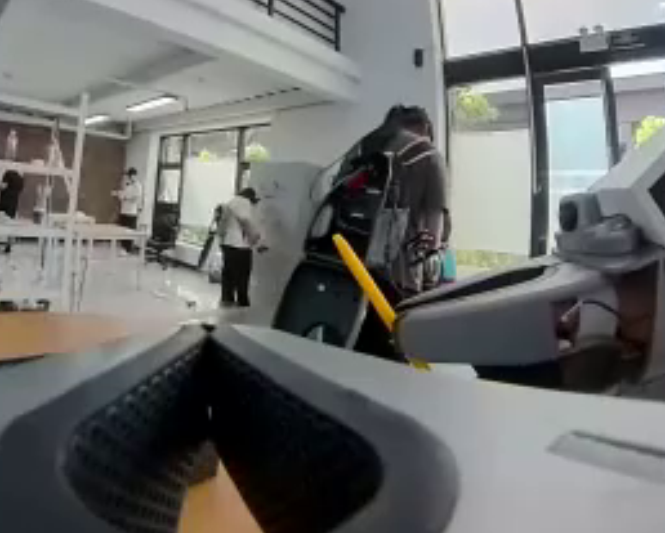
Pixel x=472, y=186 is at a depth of 426cm.
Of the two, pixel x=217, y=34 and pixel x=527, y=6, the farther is pixel x=527, y=6.
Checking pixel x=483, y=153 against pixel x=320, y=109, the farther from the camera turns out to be pixel x=320, y=109.
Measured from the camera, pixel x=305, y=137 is 499cm away.
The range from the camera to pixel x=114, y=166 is 519cm.
